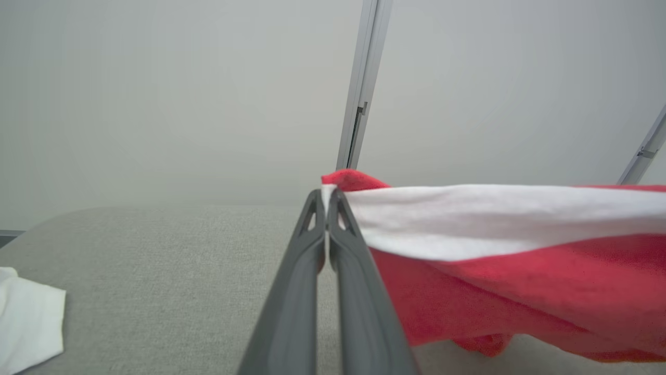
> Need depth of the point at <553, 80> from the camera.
around 0.698 m
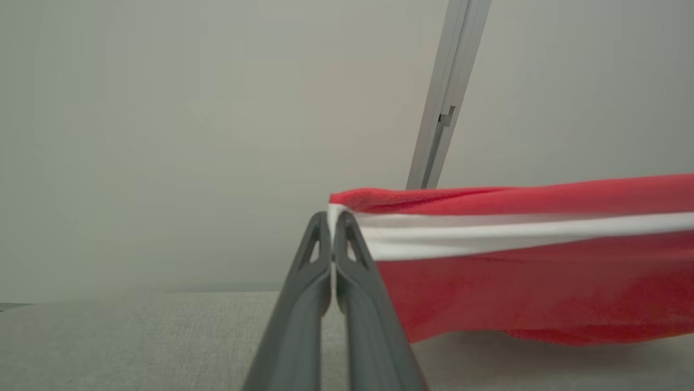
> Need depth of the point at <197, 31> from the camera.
around 0.416 m
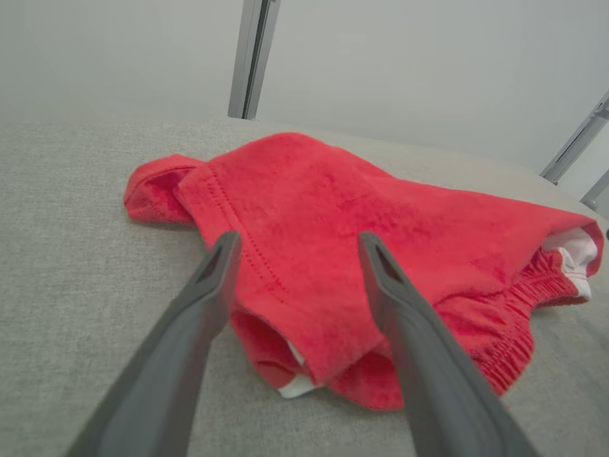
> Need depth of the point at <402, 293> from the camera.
around 0.077 m
